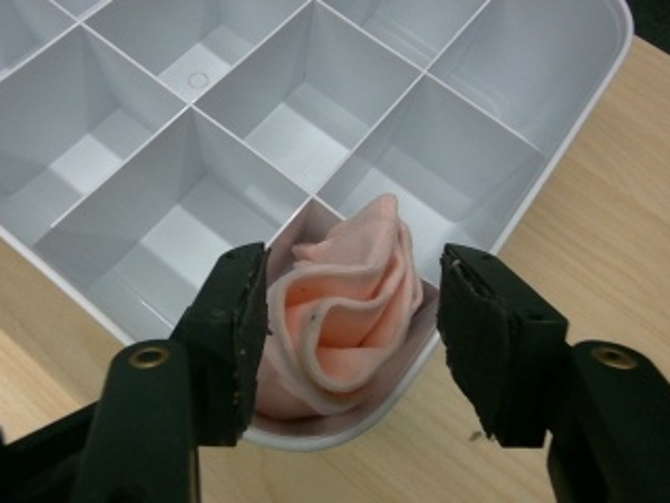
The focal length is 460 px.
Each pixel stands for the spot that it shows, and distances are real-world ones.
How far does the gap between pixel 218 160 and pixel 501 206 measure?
0.402 feet

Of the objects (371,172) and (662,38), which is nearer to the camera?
(371,172)

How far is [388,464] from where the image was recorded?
19.4 centimetres

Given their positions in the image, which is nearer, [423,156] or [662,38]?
[423,156]

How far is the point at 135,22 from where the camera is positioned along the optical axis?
21.0 centimetres

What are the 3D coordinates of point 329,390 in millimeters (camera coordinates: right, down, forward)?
(-2, 41, 133)

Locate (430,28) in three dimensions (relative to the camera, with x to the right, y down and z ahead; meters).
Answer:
(0.054, -0.128, 0.262)

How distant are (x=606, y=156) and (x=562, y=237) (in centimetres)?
6.6

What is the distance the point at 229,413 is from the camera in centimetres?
7.4

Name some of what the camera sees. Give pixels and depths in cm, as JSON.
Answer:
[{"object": "white divided tray", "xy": [593, 95], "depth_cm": 17.8}, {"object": "folded pink cloth", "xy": [348, 304], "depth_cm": 13.6}]

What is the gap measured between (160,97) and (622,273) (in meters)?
0.245

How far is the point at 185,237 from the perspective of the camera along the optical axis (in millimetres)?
216

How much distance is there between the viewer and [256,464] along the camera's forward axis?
186mm

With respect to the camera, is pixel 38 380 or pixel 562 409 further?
pixel 38 380

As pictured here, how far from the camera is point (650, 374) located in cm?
6.5

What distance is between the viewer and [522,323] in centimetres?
7.0

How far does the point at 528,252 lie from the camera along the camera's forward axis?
241 mm

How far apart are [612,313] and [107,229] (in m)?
0.244
